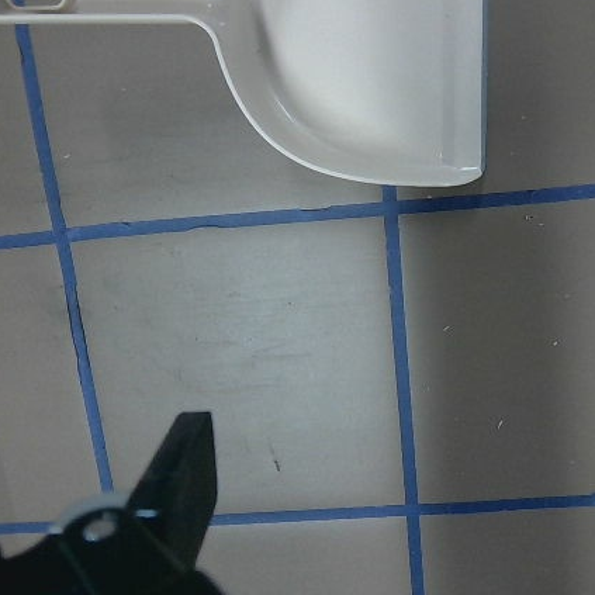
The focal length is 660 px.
Measure the gap from the fingertips to the dustpan near (345, 24). A rough figure will do. -> roughly 13 inches
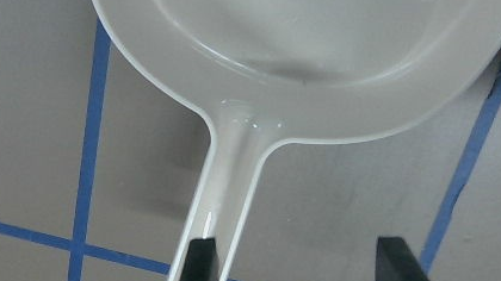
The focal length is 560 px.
Measure the gap from the fingertips to the handle near (245, 139). A rough figure will do. -> roughly 5 inches
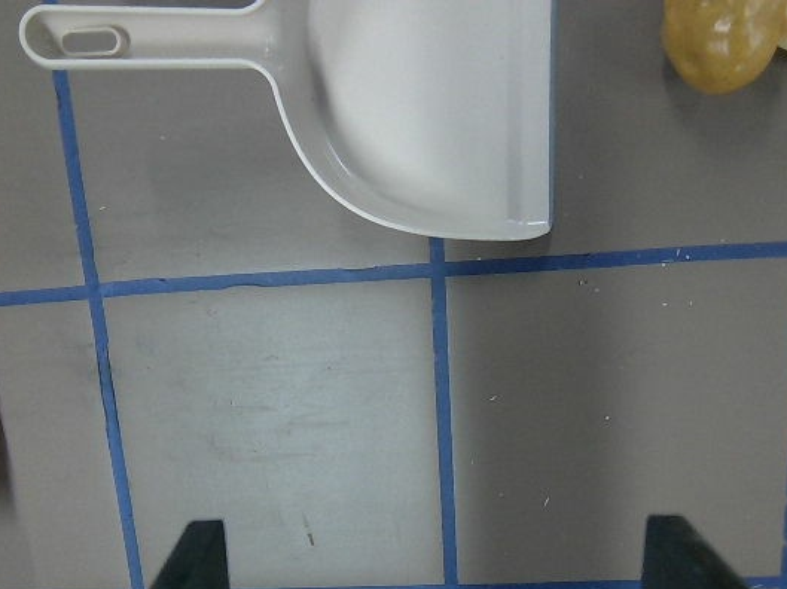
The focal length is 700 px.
Measure the gap from the fingertips to the handle near (61, 36). A rough figure will do. -> roughly 14 inches
